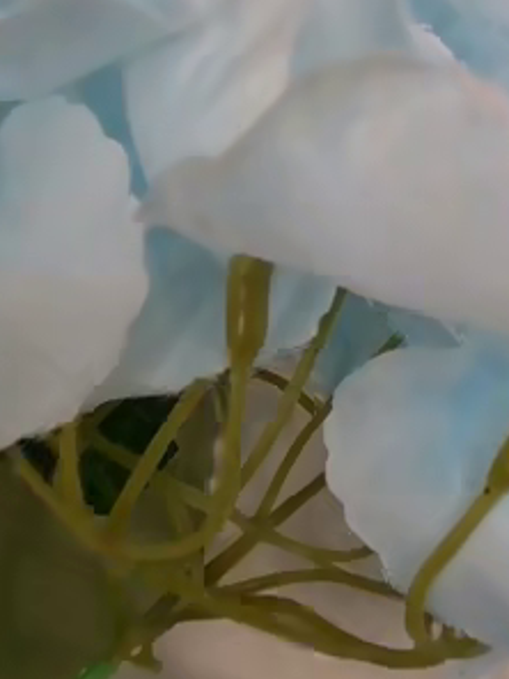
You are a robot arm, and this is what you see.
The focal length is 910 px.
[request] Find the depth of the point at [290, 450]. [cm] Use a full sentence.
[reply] By my estimate, the point at [290, 450] is 15.1 cm from the camera.
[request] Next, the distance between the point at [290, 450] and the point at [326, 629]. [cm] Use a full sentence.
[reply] The straight-line distance between the point at [290, 450] and the point at [326, 629] is 3.3 cm.
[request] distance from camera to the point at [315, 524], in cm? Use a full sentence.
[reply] In this image, the depth of the point at [315, 524] is roughly 15.3 cm.
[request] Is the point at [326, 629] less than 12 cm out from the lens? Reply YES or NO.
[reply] NO
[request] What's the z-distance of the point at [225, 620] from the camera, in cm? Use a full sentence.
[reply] The point at [225, 620] lies at roughly 15.7 cm from the camera.
